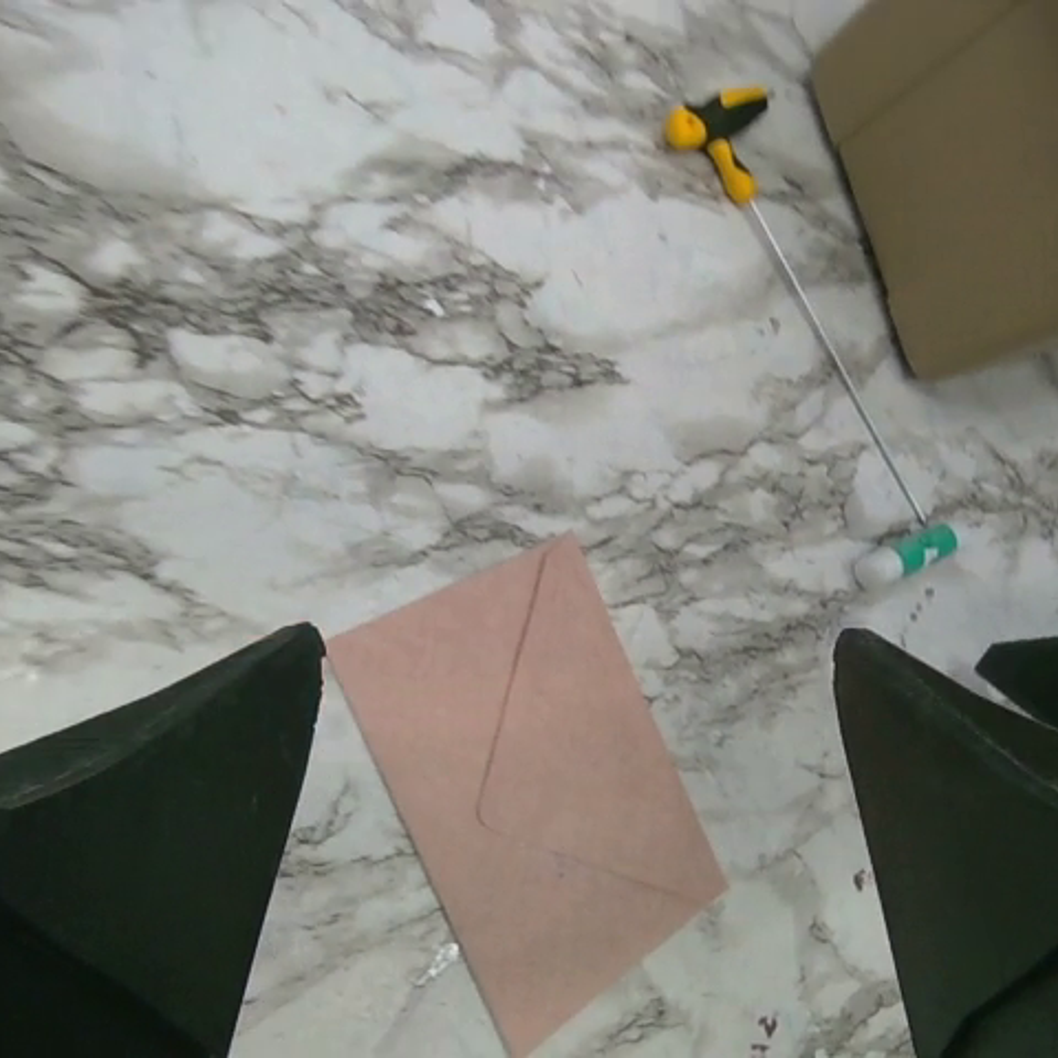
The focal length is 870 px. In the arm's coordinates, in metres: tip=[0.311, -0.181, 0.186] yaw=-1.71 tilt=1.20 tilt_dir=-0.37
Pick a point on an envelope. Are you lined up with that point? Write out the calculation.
Envelope: at (503, 717)
Spot straight below the gripper: (328, 708)
Offset right in the image ≈ 0.065 m
Offset up in the image ≈ -0.001 m
Image right, in the arm's axes = (cos(yaw), sin(yaw)) = (cos(-1.71), sin(-1.71)) = (-0.139, -0.990)
Image up, in the arm's axes = (-sin(yaw), cos(yaw)) = (0.990, -0.139)
Move = offset right * image right + offset up * image up = 0.065 * (-0.139, -0.990) + (-0.001) * (0.990, -0.139) = (-0.010, -0.064) m
Target = tip + move = (0.311, -0.181) + (-0.010, -0.064) = (0.301, -0.245) m
Length of the move = sqrt((-0.010)^2 + (-0.064)^2) = 0.065 m
Lined up (within 0.02 m)? 0.065 >= 0.02, so no
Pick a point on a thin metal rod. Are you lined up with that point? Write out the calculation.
Thin metal rod: at (757, 214)
Spot straight below the gripper: (328, 708)
Offset right in the image ≈ 0.196 m
Offset up in the image ≈ 0.263 m
Image right, in the arm's axes = (cos(yaw), sin(yaw)) = (cos(-1.71), sin(-1.71)) = (-0.139, -0.990)
Image up, in the arm's axes = (-sin(yaw), cos(yaw)) = (0.990, -0.139)
Move = offset right * image right + offset up * image up = 0.196 * (-0.139, -0.990) + 0.263 * (0.990, -0.139) = (0.233, -0.231) m
Target = tip + move = (0.311, -0.181) + (0.233, -0.231) = (0.544, -0.412) m
Length of the move = sqrt(0.233^2 + (-0.231)^2) = 0.328 m
Lined up (within 0.02 m)? 0.328 >= 0.02, so no
